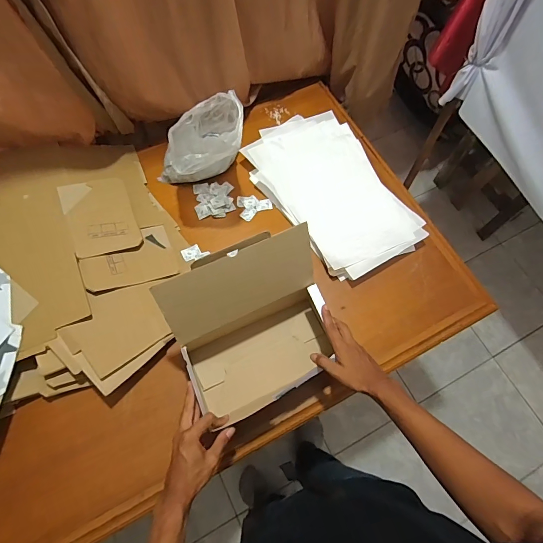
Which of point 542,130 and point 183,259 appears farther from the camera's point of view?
point 542,130

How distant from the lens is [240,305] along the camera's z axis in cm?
68.1

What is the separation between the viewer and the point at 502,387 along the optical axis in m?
1.441

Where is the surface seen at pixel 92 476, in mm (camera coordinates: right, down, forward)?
(-327, 374, 647)

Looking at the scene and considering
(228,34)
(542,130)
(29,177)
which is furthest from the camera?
(542,130)

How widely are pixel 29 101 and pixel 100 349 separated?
506 mm

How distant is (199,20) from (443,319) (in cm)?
77.3

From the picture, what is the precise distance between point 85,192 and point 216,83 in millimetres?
383

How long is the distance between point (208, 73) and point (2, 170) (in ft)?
1.653

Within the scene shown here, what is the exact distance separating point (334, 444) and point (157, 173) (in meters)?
1.135

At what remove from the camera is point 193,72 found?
0.771 m

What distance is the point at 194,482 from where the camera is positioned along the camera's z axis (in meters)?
0.507

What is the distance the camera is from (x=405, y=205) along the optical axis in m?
0.868

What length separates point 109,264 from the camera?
2.402 ft

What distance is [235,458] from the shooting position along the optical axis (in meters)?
0.656

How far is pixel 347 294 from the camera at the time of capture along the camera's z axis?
0.790 m

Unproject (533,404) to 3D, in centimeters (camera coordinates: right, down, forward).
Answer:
(104.4, 53.1, 141.3)

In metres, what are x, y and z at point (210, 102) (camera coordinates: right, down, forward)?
(-0.114, -0.318, 0.668)

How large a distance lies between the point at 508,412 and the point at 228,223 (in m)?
1.340

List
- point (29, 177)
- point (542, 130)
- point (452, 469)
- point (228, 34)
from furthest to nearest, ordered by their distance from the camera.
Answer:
1. point (542, 130)
2. point (29, 177)
3. point (228, 34)
4. point (452, 469)

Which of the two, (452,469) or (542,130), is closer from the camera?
(452,469)

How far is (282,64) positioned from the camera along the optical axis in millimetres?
898
